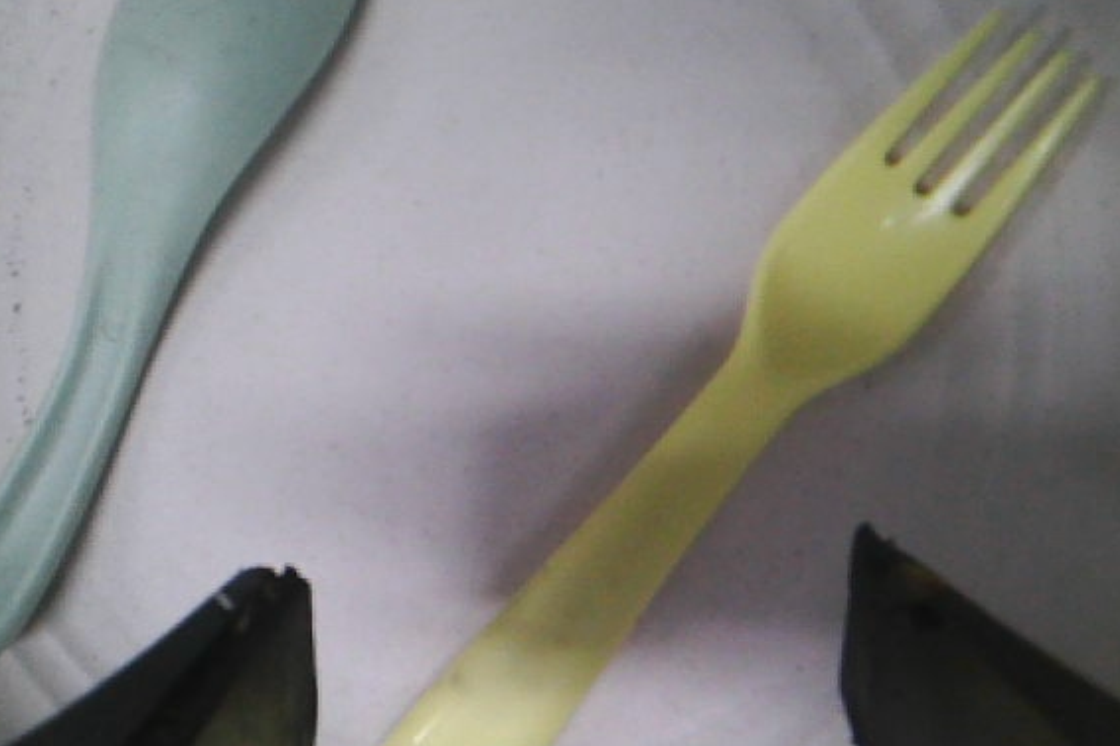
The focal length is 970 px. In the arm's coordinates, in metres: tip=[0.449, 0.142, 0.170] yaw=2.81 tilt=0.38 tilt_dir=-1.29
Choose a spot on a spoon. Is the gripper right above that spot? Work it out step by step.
Spoon: pixel (236, 4)
Going straight down, the gripper lands at: (622, 563)
Offset right in the image ≈ -0.052 m
Offset up in the image ≈ 0.085 m
Image right, in the arm's axes = (cos(yaw), sin(yaw)) = (cos(2.81), sin(2.81)) = (-0.946, 0.326)
Image up, in the arm's axes = (-sin(yaw), cos(yaw)) = (-0.326, -0.946)
Move = offset right × image right + offset up × image up = -0.052 × (-0.946, 0.326) + 0.085 × (-0.326, -0.946) = (0.021, -0.097) m
New position = tip + move = (0.449, 0.142) + (0.021, -0.097) = (0.470, 0.045) m
Distance to move = √(0.021² + (-0.097)²) = 0.099 m
Lined up (within 0.02 m)? 0.099 ≥ 0.02, so no
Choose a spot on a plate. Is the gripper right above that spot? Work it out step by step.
Plate: pixel (473, 281)
Going straight down, the gripper lands at: (622, 563)
Offset right in the image ≈ -0.024 m
Offset up in the image ≈ 0.045 m
Image right, in the arm's axes = (cos(yaw), sin(yaw)) = (cos(2.81), sin(2.81)) = (-0.946, 0.326)
Image up, in the arm's axes = (-sin(yaw), cos(yaw)) = (-0.326, -0.946)
Move = offset right × image right + offset up × image up = -0.024 × (-0.946, 0.326) + 0.045 × (-0.326, -0.946) = (0.008, -0.050) m
New position = tip + move = (0.449, 0.142) + (0.008, -0.050) = (0.457, 0.092) m
Distance to move = √(0.008² + (-0.050)²) = 0.051 m
Lined up (within 0.02 m)? 0.051 ≥ 0.02, so no
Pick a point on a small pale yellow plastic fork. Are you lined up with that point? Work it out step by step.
Small pale yellow plastic fork: pixel (878, 241)
Going straight down, the gripper lands at: (622, 563)
Offset right in the image ≈ 0.037 m
Offset up in the image ≈ 0.048 m
Image right, in the arm's axes = (cos(yaw), sin(yaw)) = (cos(2.81), sin(2.81)) = (-0.946, 0.326)
Image up, in the arm's axes = (-sin(yaw), cos(yaw)) = (-0.326, -0.946)
Move = offset right × image right + offset up × image up = 0.037 × (-0.946, 0.326) + 0.048 × (-0.326, -0.946) = (-0.051, -0.033) m
New position = tip + move = (0.449, 0.142) + (-0.051, -0.033) = (0.398, 0.109) m
Distance to move = √((-0.051)² + (-0.033)²) = 0.061 m
Lined up (within 0.02 m)? 0.061 ≥ 0.02, so no
